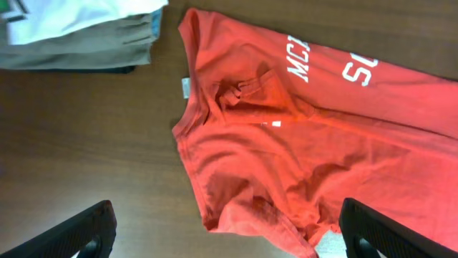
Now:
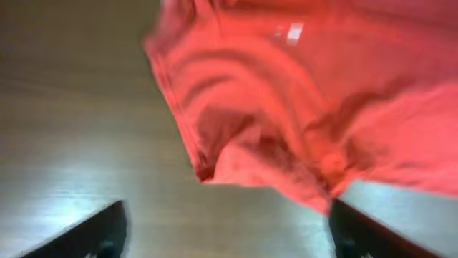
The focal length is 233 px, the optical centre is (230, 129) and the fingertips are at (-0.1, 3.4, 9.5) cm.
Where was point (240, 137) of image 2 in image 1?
[238, 197]
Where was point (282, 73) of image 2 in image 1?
[268, 150]
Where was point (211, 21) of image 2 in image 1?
[218, 116]
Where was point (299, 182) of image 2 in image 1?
[283, 232]
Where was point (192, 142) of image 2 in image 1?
[202, 200]
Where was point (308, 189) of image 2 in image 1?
[291, 238]
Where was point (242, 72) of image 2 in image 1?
[240, 149]
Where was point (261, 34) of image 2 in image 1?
[253, 123]
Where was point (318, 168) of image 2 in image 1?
[298, 221]
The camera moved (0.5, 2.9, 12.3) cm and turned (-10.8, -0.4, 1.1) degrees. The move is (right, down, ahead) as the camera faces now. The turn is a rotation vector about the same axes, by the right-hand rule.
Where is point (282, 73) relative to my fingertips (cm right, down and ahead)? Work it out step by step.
Match in image 1: (268, 150)
Lens distortion: small
With the camera's turn undone = (268, 150) rotated by (10.8, 0.4, -1.1) degrees = (270, 105)
Disparity in y = 105 − 73 = 32 px
Pixels from centre = 105 − 129 = -24 px
Depth = (focal length × move down − pixels from centre × move ahead) / disparity = (233 × 2.9 − (-24) × 12.3) / 32 = (675.7 − (-295.2)) / 32 = 970.9 / 32 = 30.3 cm
Right of the camera = (x − centre x) × depth / focal length = (282 − 230) × 30.3 / 233 = 6.8 cm
Down from the camera = (y − centre y) × depth / focal length = (73 − 129) × 30.3 / 233 = -7.3 cm
From the fingertips = (right, down, depth) − fingertips = (6.8, -7.3, 30.3) − (-0.1, 3.4, 9.5) = (6.9, -10.7, 20.8) cm
If I closed now, would that point be between the fingertips? no
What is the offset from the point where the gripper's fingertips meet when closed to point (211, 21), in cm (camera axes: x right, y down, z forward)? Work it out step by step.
Match in image 1: (218, 116)
Lens distortion: small
With the camera's turn undone = (218, 116) rotated by (10.8, 0.4, -1.1) degrees = (219, 71)
Disparity in y = 71 − 21 = 50 px
Pixels from centre = 71 − 129 = -58 px
Depth = (focal length × move down − pixels from centre × move ahead) / disparity = (233 × 2.9 − (-58) × 12.3) / 50 = (675.7 − (-713.4)) / 50 = 1389.1 / 50 = 27.8 cm
Right of the camera = (x − centre x) × depth / focal length = (211 − 230) × 27.8 / 233 = -2.3 cm
Down from the camera = (y − centre y) × depth / focal length = (21 − 129) × 27.8 / 233 = -12.9 cm
From the fingertips = (right, down, depth) − fingertips = (-2.3, -12.9, 27.8) − (-0.1, 3.4, 9.5) = (-2.2, -16.3, 18.3) cm
If I closed now, would that point be between the fingertips? no
